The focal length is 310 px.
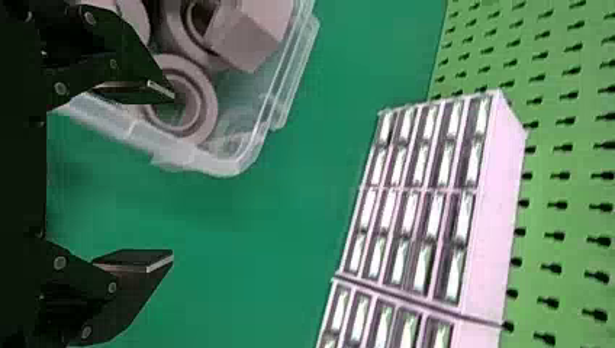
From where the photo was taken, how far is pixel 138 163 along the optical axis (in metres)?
0.352

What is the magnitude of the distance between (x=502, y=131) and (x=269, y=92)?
385 millimetres

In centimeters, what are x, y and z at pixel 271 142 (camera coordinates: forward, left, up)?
(47.2, 5.5, 5.1)

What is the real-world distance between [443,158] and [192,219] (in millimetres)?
379

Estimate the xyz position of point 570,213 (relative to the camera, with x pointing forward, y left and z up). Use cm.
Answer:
(47.3, -40.0, -5.7)

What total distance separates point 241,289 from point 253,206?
116 mm

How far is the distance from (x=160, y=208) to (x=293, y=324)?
0.279 m

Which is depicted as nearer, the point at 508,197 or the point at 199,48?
the point at 199,48

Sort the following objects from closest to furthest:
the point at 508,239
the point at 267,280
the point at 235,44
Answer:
the point at 235,44 < the point at 267,280 < the point at 508,239

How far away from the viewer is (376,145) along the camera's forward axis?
1.969 ft

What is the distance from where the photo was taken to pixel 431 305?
42.1cm

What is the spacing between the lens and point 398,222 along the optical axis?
1.652 ft

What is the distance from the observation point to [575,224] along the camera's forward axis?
18.29 inches

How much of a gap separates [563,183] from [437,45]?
46.5 cm

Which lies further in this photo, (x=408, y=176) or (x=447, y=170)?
(x=408, y=176)

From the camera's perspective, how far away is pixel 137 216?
35.0cm

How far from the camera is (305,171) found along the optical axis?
0.513 metres

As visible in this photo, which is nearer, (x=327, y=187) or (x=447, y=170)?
(x=447, y=170)

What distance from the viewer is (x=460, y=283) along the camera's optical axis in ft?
1.319

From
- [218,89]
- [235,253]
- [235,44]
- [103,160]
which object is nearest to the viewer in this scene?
[235,44]

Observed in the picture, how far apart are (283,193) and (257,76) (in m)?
0.202

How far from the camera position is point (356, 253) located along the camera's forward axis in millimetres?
539

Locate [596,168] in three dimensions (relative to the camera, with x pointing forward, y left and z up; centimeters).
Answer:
(47.2, -43.9, 1.2)
